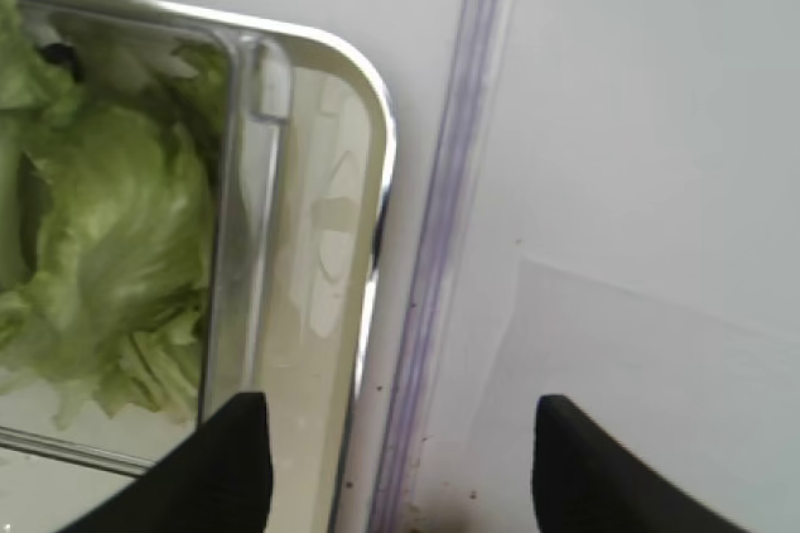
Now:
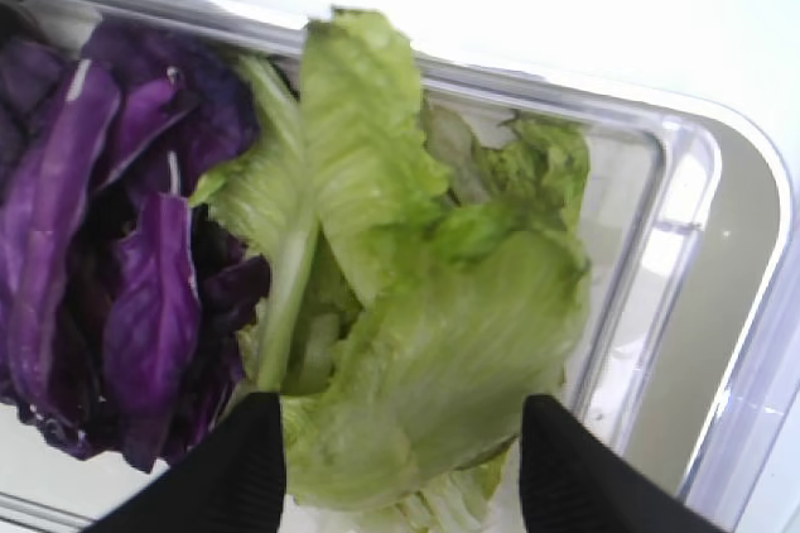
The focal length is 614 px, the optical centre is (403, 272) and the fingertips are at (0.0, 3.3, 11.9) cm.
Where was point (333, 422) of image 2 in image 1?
[53, 304]
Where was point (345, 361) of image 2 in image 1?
[42, 249]
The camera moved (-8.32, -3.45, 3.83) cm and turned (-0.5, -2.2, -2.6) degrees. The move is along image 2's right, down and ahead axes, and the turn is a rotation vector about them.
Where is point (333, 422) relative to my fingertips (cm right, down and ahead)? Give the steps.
Match in image 1: (53, 304)
Lens distortion: small
With the camera's turn undone = (53, 304) rotated by (0.5, 2.2, 2.6) degrees = (83, 283)
Parallax in x = 83 - 333 = -250 px
Pixels from centre = 83 - 403 = -320 px
Depth = (focal length * move right - pixels from centre * move ahead) / parallax = (614 * (-8.32) - (-320) * 3.83) / (-250) = (-5108.48 - (-1225.6)) / (-250) = -3882.88 / (-250) = 15.5 cm
Right of the camera = (x - centre x) * depth / focal length = (333 - 403) * 15.5 / 614 = -1.8 cm
Down from the camera = (y - centre y) * depth / focal length = (422 - 272) * 15.5 / 614 = 3.8 cm
From the fingertips = (right, down, depth) - fingertips = (-1.8, 3.8, 15.5) - (0.0, 3.3, 11.9) = (-1.8, 0.5, 3.6) cm
Between the fingers? no
